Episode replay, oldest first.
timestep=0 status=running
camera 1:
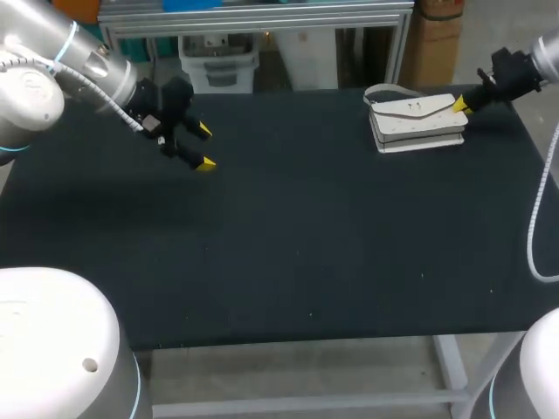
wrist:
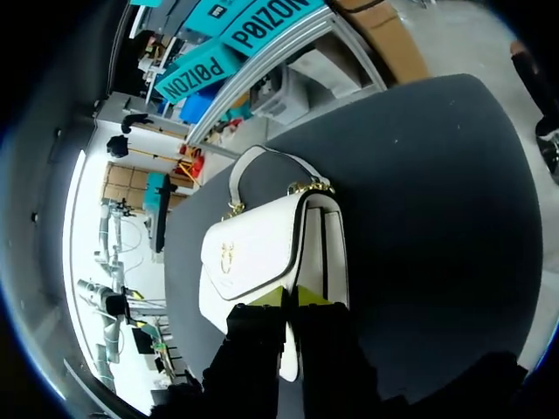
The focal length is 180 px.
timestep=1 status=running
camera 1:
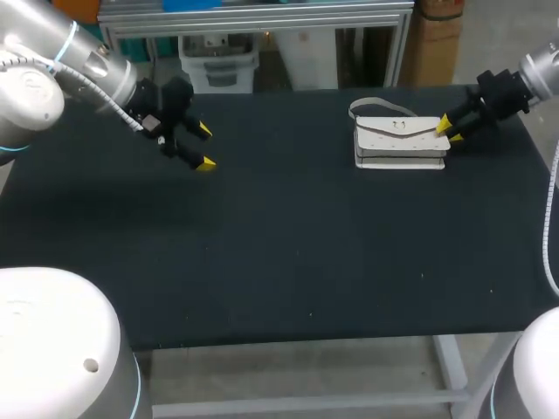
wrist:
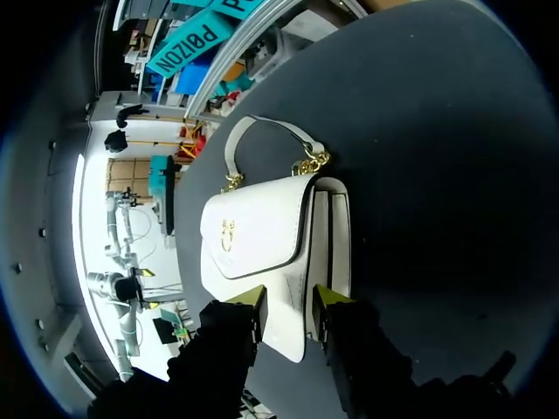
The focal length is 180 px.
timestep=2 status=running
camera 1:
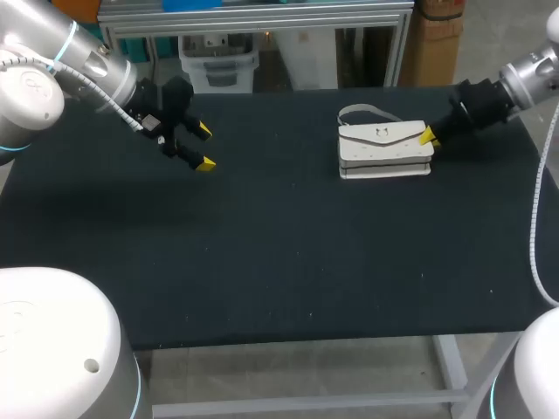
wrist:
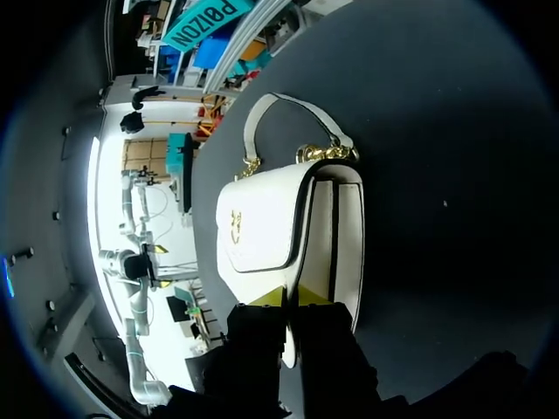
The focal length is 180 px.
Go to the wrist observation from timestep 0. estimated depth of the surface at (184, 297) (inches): 18.9
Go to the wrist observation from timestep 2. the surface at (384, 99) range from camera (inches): 4.0
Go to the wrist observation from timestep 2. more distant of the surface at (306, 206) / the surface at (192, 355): surface at (192, 355)
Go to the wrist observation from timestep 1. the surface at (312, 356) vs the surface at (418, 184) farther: surface at (312, 356)
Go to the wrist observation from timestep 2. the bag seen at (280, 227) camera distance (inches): 4.3
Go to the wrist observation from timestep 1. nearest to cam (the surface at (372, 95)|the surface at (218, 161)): surface at (372, 95)
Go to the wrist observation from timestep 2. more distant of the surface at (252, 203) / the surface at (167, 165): surface at (167, 165)
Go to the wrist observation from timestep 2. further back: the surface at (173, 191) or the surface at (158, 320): surface at (158, 320)
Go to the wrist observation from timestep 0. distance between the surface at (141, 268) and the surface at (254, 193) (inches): 125.5
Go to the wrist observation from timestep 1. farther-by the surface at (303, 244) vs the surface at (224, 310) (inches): 1.3
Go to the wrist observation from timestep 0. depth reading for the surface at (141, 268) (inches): 86.9
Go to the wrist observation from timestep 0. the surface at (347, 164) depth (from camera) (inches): 6.5
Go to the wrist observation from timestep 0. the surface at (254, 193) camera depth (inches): 10.4
